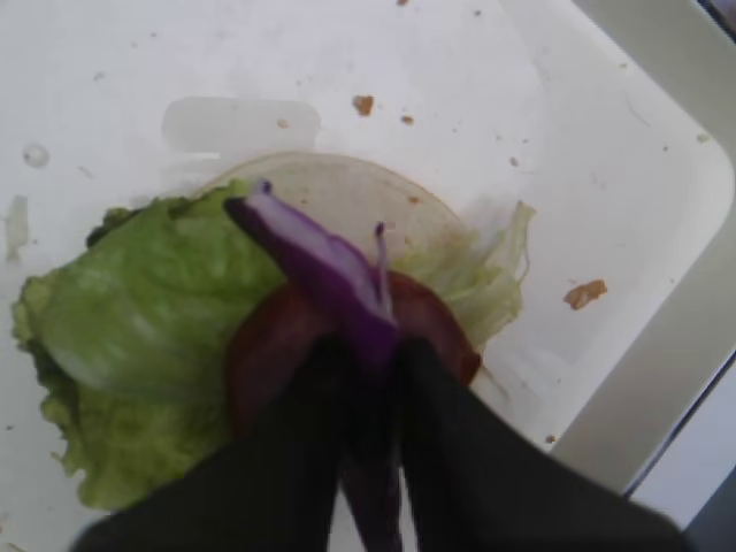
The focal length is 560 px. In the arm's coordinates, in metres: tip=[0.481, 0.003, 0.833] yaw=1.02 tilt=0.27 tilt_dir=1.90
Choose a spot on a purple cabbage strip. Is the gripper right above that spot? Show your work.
Purple cabbage strip: pixel (328, 265)
Where the gripper would land: (374, 379)
Error right in the picture ≈ -0.010 m
Error up in the picture ≈ 0.026 m
Picture right, in the arm's axes = (cos(yaw), sin(yaw)) = (cos(1.02), sin(1.02)) = (0.523, 0.852)
Picture up, in the arm's axes = (-sin(yaw), cos(yaw)) = (-0.852, 0.523)
Move = error right × picture right + error up × picture up = -0.010 × (0.523, 0.852) + 0.026 × (-0.852, 0.523) = (-0.027, 0.005) m
New position = tip + move = (0.481, 0.003) + (-0.027, 0.005) = (0.454, 0.008) m
Distance to move = √((-0.027)² + 0.005²) = 0.027 m
Lined up (within 0.02 m)? 0.027 ≥ 0.02, so no
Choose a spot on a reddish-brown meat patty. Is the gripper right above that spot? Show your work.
Reddish-brown meat patty: pixel (269, 345)
Where the gripper would land: (374, 379)
Error right in the picture ≈ -0.022 m
Error up in the picture ≈ 0.009 m
Picture right, in the arm's axes = (cos(yaw), sin(yaw)) = (cos(1.02), sin(1.02)) = (0.523, 0.852)
Picture up, in the arm's axes = (-sin(yaw), cos(yaw)) = (-0.852, 0.523)
Move = error right × picture right + error up × picture up = -0.022 × (0.523, 0.852) + 0.009 × (-0.852, 0.523) = (-0.019, -0.014) m
New position = tip + move = (0.481, 0.003) + (-0.019, -0.014) = (0.462, -0.011) m
Distance to move = √((-0.019)² + (-0.014)²) = 0.024 m
Lined up (within 0.02 m)? 0.024 ≥ 0.02, so no
